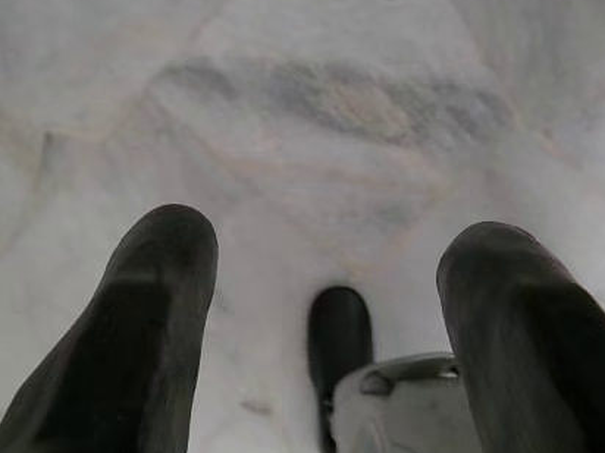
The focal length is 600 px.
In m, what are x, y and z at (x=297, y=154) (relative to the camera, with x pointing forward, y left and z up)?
(0.657, 0.005, 0.079)

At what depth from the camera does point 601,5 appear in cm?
65.5

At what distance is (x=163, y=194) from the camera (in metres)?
0.658

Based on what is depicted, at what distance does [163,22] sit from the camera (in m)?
0.662

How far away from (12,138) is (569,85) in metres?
0.624

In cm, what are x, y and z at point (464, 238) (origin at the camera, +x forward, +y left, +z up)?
(10.6, -2.9, -0.2)

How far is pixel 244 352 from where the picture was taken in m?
0.654

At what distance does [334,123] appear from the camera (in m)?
0.656

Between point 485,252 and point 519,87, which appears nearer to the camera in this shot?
point 485,252

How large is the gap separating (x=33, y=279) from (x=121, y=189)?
142 millimetres

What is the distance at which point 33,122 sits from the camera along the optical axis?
0.664 m

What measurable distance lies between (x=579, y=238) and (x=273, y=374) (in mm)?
366

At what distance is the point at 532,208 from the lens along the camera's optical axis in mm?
651

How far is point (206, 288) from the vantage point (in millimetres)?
99

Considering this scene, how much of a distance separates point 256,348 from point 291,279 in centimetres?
8.6

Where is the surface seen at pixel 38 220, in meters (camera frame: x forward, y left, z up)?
(0.661, 0.297, 0.006)

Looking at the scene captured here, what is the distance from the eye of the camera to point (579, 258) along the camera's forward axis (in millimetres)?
651

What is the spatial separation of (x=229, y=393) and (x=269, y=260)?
0.154m

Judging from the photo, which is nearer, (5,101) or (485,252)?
(485,252)

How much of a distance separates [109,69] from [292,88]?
0.685ft
